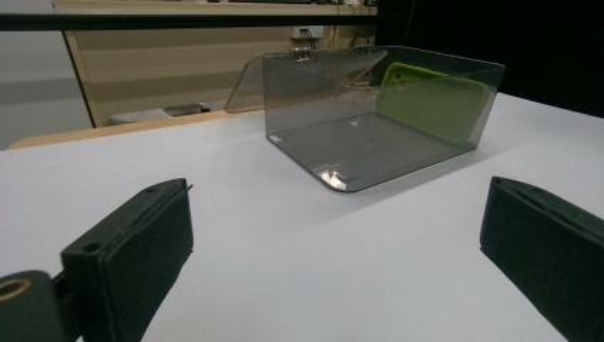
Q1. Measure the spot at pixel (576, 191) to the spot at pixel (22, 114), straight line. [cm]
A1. 149.3 cm

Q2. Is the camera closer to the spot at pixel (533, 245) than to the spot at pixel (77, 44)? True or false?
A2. true

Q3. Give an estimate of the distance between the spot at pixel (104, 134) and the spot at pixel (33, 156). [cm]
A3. 10.4 cm

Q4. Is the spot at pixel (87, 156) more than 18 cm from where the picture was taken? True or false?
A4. true

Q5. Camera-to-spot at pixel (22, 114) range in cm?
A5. 108.0 cm

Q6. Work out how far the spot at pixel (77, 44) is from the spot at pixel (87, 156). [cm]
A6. 105.2 cm

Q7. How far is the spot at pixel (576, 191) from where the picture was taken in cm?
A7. 29.8 cm

